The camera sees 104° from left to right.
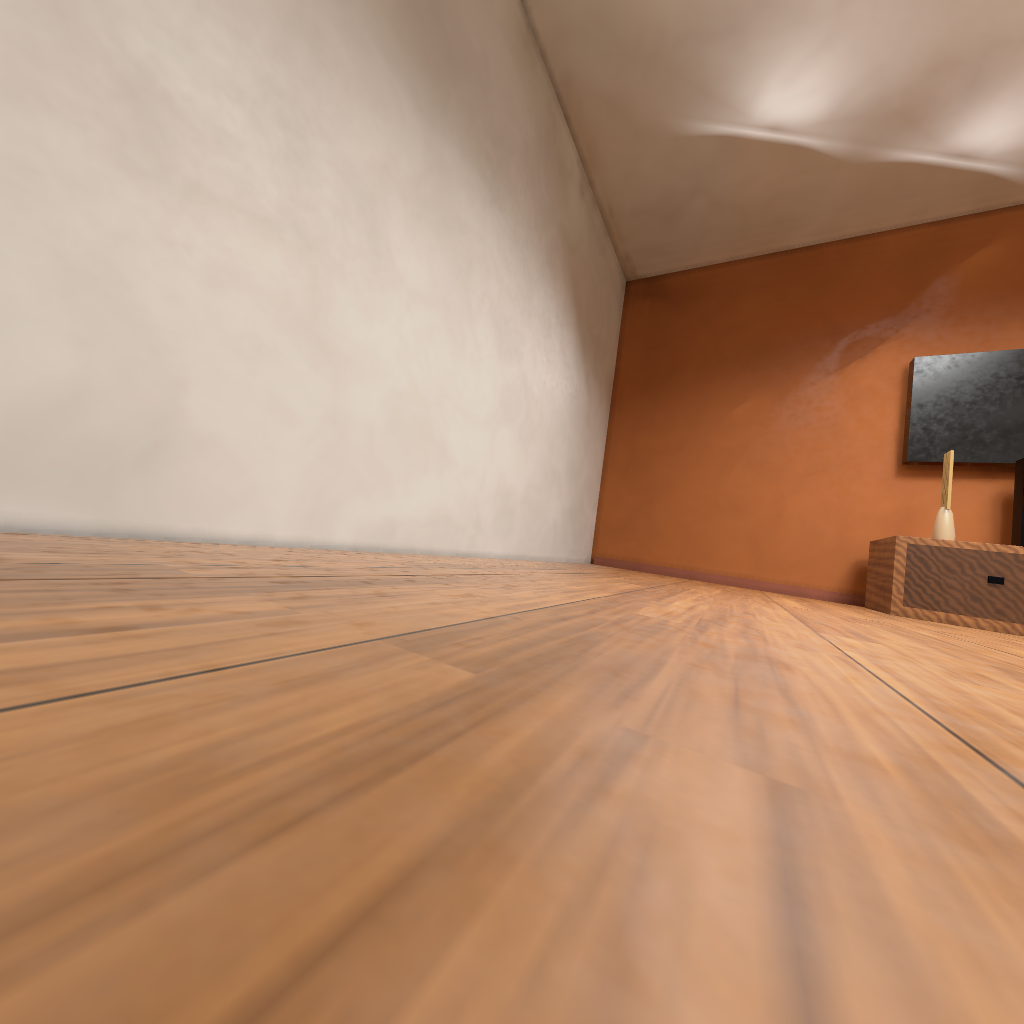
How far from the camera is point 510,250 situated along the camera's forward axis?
2276mm

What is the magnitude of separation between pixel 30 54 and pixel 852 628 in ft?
7.920

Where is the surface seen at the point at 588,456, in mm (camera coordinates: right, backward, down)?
(707, -3699, -513)

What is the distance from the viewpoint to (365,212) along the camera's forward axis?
4.730ft

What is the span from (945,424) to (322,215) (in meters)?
3.958

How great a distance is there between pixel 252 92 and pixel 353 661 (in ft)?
5.235

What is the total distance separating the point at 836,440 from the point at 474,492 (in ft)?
9.825

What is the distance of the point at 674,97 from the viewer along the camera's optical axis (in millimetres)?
2494

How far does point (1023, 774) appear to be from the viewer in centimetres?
31.3

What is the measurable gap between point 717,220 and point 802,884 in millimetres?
4380

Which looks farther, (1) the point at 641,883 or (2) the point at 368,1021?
(1) the point at 641,883

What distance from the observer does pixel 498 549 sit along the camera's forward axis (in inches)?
96.52

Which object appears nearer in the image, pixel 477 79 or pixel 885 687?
pixel 885 687

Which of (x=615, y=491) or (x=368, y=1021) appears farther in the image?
(x=615, y=491)

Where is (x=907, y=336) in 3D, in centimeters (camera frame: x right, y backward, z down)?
(301.7, -305.4, -133.9)

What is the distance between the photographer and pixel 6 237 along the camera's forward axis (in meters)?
0.768

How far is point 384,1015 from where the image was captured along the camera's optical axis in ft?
0.337

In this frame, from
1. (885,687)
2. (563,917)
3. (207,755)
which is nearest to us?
(563,917)

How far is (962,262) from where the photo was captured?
2.957m

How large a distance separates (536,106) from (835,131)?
6.321 feet

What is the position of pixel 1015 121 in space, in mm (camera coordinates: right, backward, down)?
(2980, -2370, -2311)

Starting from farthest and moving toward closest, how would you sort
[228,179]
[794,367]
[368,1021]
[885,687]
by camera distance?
[794,367] > [228,179] > [885,687] > [368,1021]

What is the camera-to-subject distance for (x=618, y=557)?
3892 millimetres
